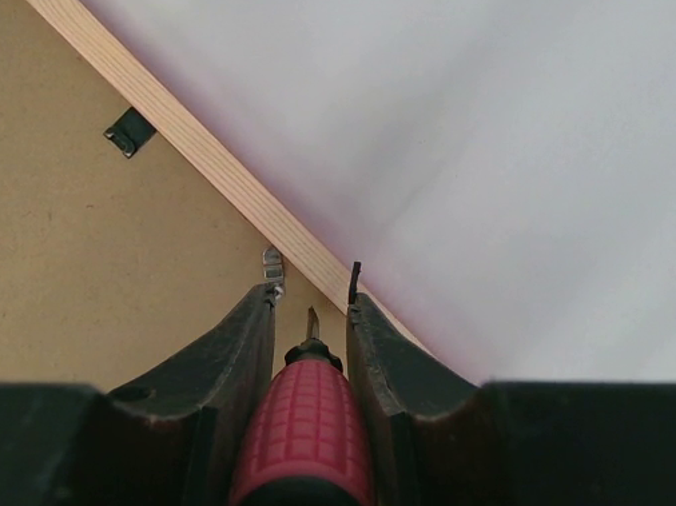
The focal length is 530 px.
Input: What's the distance from my viewpoint to the red-handled screwdriver near (297,453)? Give it in centimetres.
Output: 8.1
Input: Say how far the small metal retaining clip near (274,269) is from pixel (215,333). Give it in centimetres.
Output: 11.6
Input: camera to pixel (215,333) distance pls
Give it in centimetres.
Output: 10.7
Input: Estimate how far from the lens pixel (293,38) is. Give it in centimetres.
Output: 22.2
Input: The small metal retaining clip near (274,269) is how far from the camera? Give it in centimetres.
Output: 22.3
Input: How far off is pixel (458,160) from whoever took this picture? Give it in centimetres.
Output: 23.5
Input: I want to know how far pixel (72,224) is from the camera. Give it in centimetres.
Output: 21.4
Input: Checking: how far is pixel (185,104) from my camera right now? Give it in centimetres.
Output: 21.6
